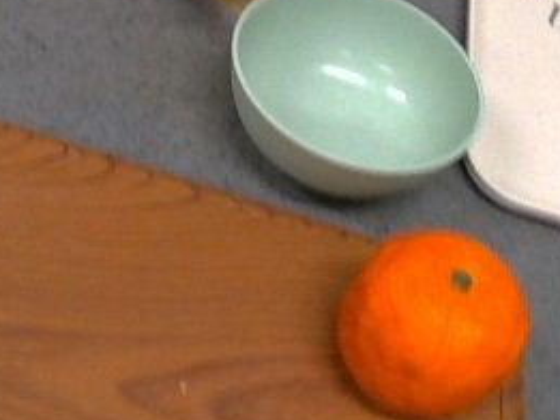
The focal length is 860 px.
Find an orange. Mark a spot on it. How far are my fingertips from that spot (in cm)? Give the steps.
Where the fingertips would meet: at (277, 273), depth ≈ 10.2 cm
Orange: at (432, 313), depth ≈ 32.9 cm
Ahead = object depth − fingertip depth = 32.9 − 10.2 = 22.7 cm
Right of the fingertips ≈ 8.3 cm
Down from the fingertips ≈ 5.7 cm
Distance = √(ahead² + right² + down²) = √(22.7² + 8.3² + 5.7²) = 24.8 cm
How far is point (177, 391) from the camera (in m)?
0.358
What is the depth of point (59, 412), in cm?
34.2
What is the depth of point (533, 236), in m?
0.468
